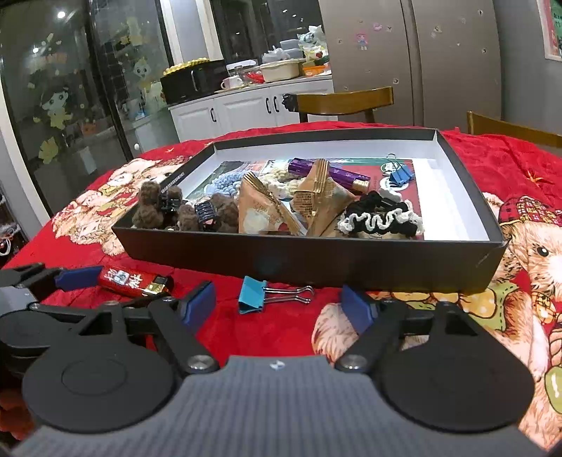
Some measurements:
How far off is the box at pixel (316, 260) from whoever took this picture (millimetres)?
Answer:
Around 155 millimeters.
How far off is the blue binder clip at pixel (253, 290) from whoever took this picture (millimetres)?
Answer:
Around 174 millimeters.
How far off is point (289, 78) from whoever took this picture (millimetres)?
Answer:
Around 1634 millimeters.
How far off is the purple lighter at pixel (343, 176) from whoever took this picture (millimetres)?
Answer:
Around 245 millimeters.
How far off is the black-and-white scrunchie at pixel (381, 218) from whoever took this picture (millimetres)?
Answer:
Around 166 millimeters.
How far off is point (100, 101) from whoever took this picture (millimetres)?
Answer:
Around 1433 millimeters.
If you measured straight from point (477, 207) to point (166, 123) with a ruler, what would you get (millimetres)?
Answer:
Around 2450 millimeters.
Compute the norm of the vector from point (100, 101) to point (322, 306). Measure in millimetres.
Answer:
Around 2056 millimeters.
